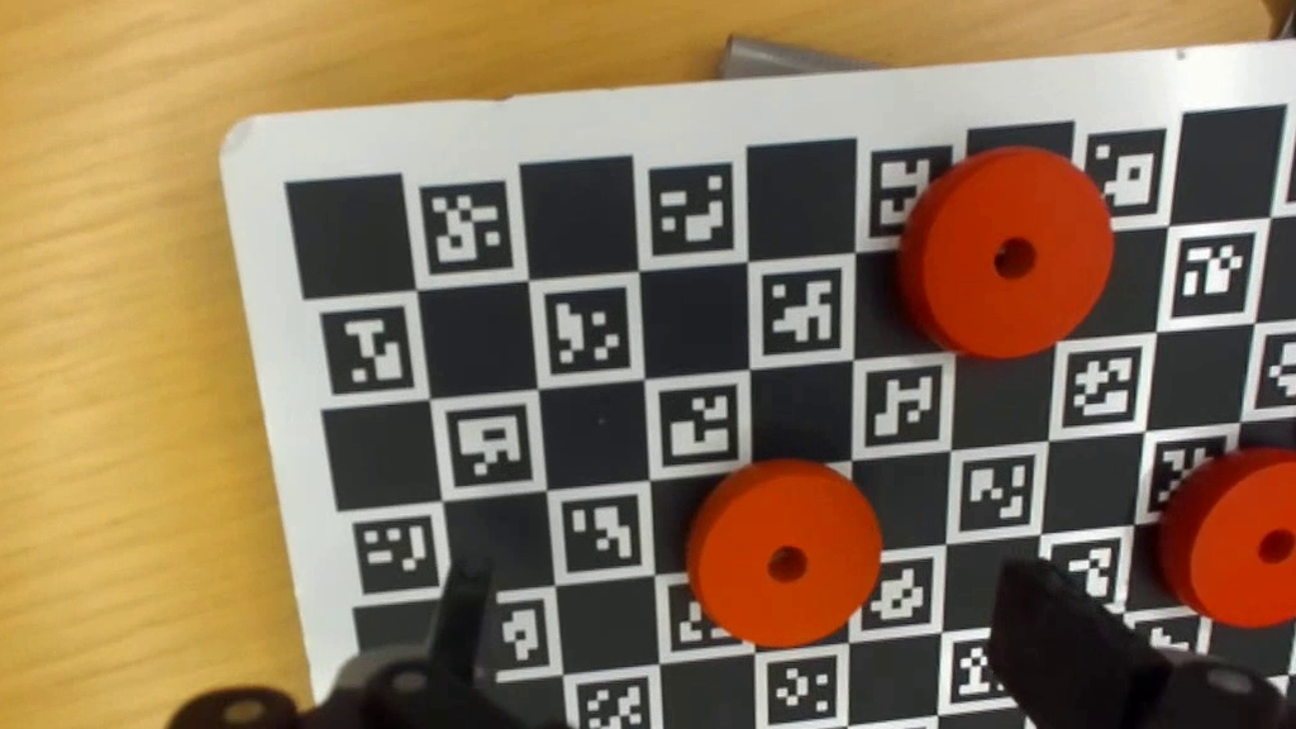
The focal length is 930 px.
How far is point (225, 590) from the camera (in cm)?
19.5
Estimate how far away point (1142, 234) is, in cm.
17.3
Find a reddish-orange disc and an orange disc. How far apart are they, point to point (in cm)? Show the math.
Reddish-orange disc: pixel (1263, 520), depth ≈ 18.2 cm
Orange disc: pixel (786, 542), depth ≈ 17.4 cm
Offset in the image plane ≈ 9.5 cm
Depth offset = 18.2 - 17.4 = 0.8 cm
Straight-line distance = √(offset in the image plane² + depth offset²) = √(9.5² + 0.8²) = 9.5 cm
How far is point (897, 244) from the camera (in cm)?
17.0
